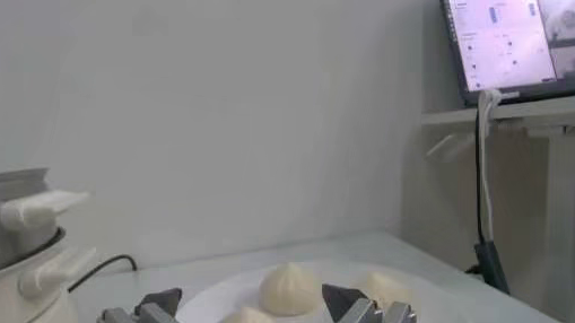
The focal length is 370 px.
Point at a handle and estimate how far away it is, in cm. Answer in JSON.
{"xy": [28, 212], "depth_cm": 31.2}
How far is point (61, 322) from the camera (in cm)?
37.2
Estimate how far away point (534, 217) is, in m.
0.763
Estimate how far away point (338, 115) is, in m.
0.702
